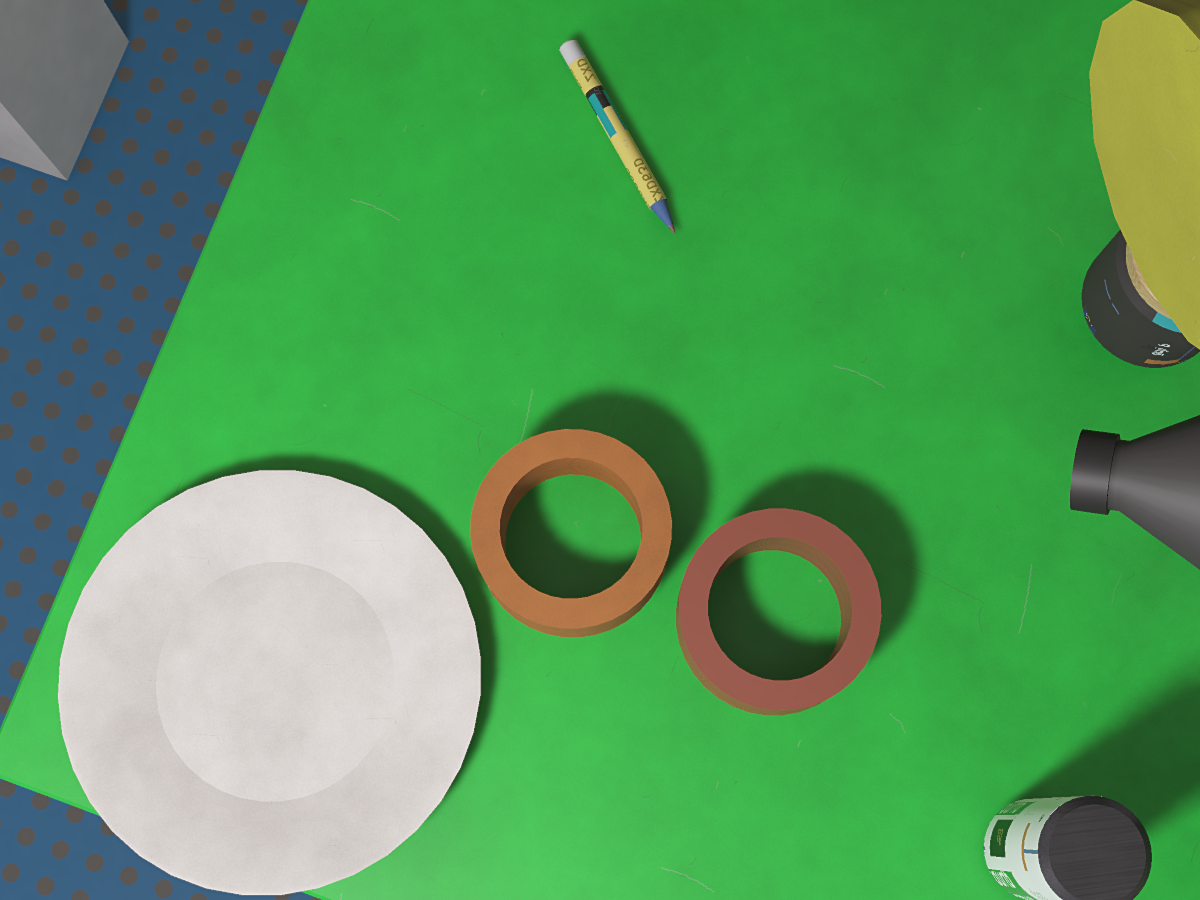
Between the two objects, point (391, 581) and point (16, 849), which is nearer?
point (391, 581)

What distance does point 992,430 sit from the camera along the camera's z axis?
1009mm

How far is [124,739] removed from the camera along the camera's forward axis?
3.172 ft

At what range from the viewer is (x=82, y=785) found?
0.953m

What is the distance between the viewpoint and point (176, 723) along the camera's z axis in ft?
3.201

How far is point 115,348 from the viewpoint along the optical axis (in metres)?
1.936

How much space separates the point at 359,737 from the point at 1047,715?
37.5cm

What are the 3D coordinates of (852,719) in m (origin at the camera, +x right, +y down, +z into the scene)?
(0.138, 0.147, 0.977)

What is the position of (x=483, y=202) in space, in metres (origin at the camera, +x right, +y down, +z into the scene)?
(-0.068, -0.144, 1.039)

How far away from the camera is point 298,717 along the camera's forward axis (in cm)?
97.6

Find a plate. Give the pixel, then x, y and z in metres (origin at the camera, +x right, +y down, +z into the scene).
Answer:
[269,682], at (-0.181, 0.127, 0.980)

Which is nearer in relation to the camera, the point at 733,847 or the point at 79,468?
the point at 733,847

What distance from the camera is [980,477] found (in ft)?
3.293

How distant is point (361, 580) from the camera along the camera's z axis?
0.988 metres

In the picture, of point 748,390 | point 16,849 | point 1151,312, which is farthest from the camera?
point 16,849

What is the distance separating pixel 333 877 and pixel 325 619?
0.139m

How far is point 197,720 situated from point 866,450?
0.399 m

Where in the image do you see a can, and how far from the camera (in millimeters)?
[1068, 849], 831 millimeters

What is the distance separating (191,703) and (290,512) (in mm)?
117
